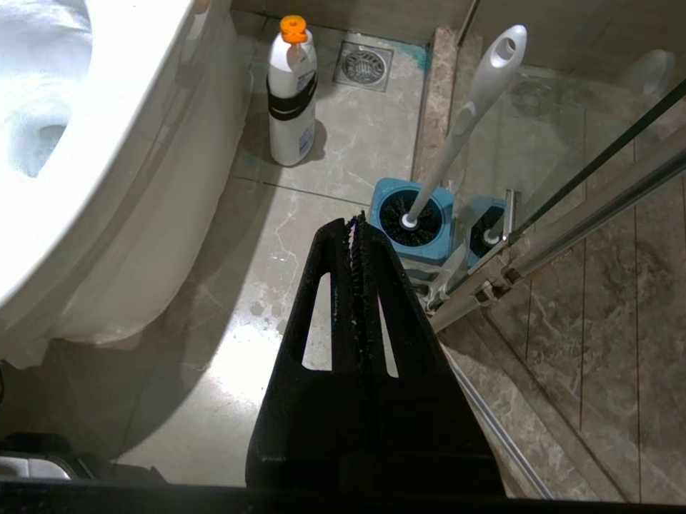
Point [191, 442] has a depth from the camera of 0.615 meters.
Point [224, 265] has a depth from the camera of 0.708 meters.
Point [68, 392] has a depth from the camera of 0.624 meters.
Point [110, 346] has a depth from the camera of 0.648 meters.
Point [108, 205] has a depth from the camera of 0.333 meters.
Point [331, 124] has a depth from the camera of 0.817 meters.
